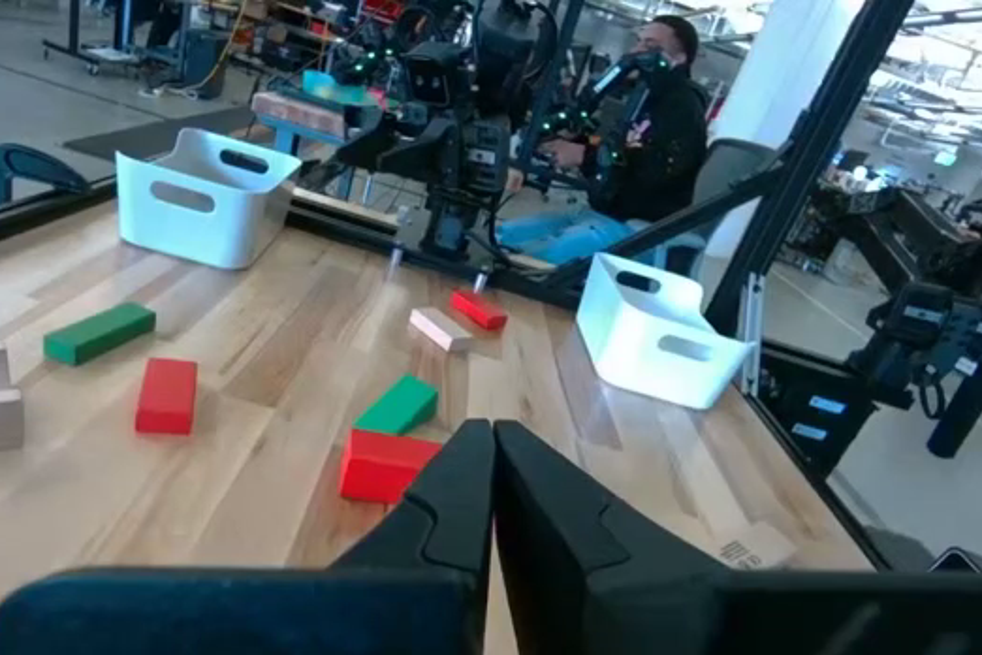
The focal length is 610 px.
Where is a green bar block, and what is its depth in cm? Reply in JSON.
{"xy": [79, 341], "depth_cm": 39.2}
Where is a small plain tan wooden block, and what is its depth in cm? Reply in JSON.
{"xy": [435, 326], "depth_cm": 57.8}
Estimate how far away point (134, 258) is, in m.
0.548
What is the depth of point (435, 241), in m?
0.752
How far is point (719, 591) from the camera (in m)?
0.036
